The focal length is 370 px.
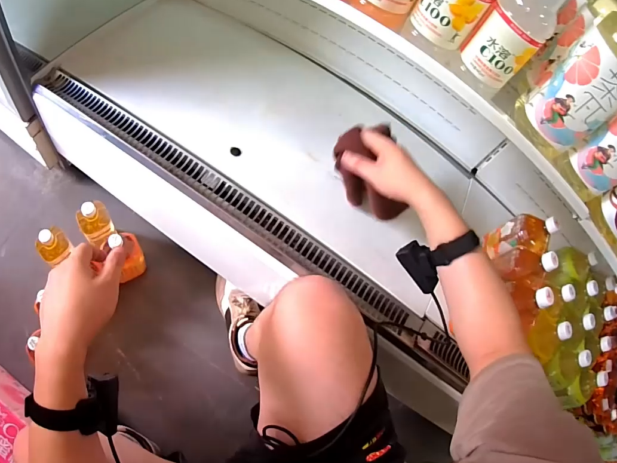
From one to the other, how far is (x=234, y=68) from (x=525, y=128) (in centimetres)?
62.1

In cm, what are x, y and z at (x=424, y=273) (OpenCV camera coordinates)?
(15.7, 5.4, 47.5)

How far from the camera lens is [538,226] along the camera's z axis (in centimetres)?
65.6

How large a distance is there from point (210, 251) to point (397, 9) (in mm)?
672

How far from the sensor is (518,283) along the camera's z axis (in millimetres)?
578

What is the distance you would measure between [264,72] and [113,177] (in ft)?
1.517

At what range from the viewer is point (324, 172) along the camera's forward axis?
2.292ft

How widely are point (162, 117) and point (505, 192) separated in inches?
32.87

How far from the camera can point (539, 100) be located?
32.6 centimetres

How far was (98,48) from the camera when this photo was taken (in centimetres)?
66.1

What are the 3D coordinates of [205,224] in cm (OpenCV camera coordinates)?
(-24.1, -1.7, 83.9)

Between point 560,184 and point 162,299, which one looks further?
point 162,299

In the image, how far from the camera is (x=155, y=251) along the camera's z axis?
90.7 centimetres

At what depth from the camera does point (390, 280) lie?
0.669 m

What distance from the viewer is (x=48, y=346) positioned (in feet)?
0.841

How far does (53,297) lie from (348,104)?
722mm

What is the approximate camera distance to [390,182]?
1.537ft

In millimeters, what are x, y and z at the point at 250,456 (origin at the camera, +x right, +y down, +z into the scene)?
(-74, 344, 482)

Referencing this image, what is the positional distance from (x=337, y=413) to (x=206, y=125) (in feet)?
1.832
